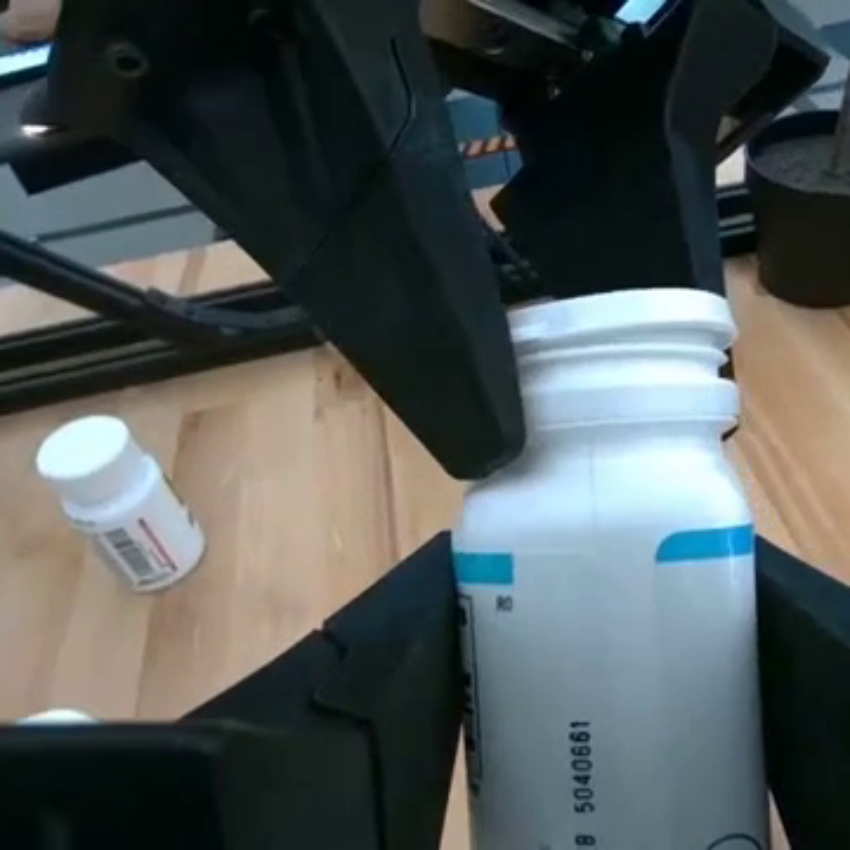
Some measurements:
If a tool sweeps the white cap @ <90, 459> rightward in the camera image, does the white cap @ <90, 459> get closer to the white bottle @ <603, 539>?
Yes.
To remove the white cap @ <90, 459> from the shot by discarding one half, left or right, which half goes?
Left.
Does reaching the white cap @ <90, 459> with the camera take a longer move than reaching the white bottle @ <603, 539>?
Yes.
